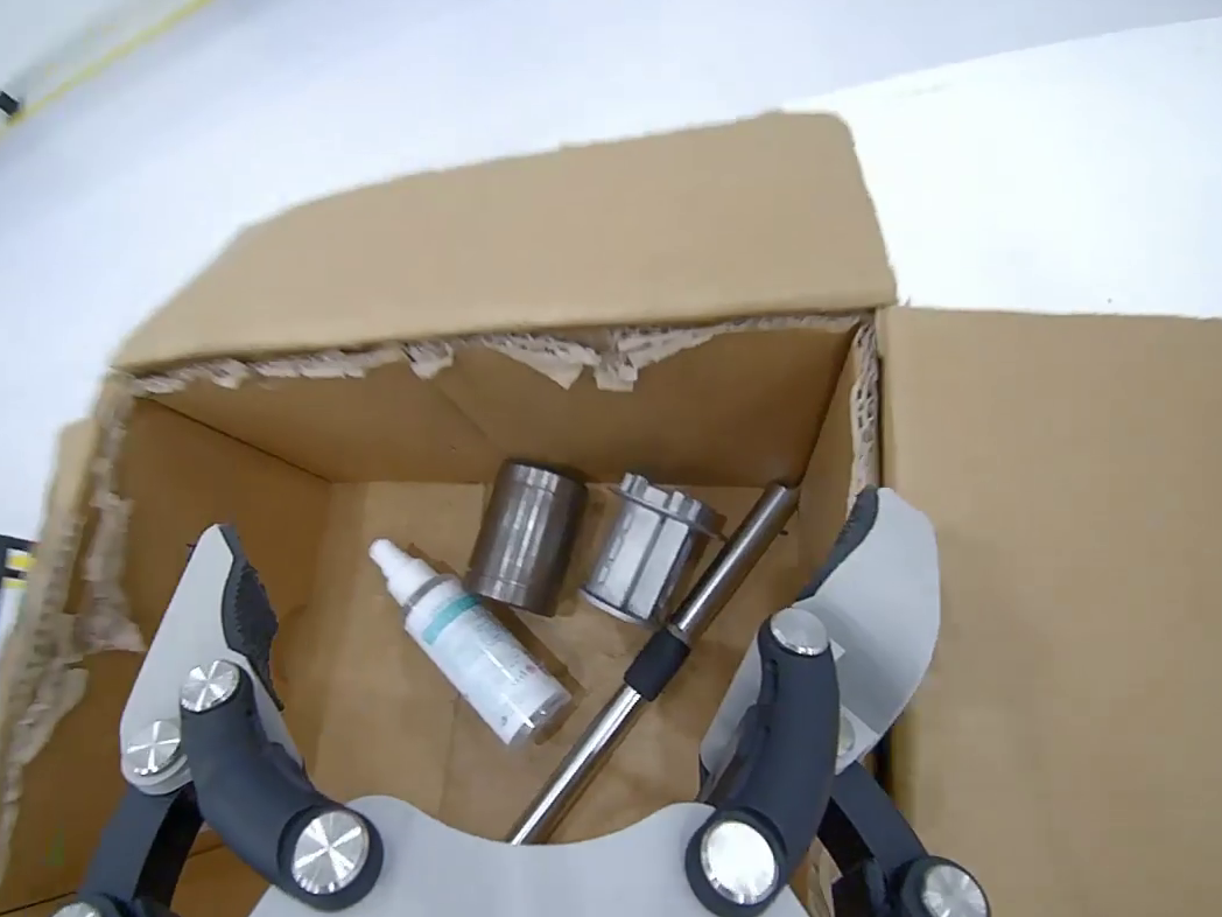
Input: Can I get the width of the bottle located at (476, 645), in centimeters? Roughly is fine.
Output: 4 cm.
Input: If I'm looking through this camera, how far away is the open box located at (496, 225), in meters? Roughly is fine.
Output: 0.20 m.
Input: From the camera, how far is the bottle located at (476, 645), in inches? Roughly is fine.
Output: 11 in.
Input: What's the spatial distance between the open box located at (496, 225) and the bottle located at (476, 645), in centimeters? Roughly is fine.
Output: 19 cm.
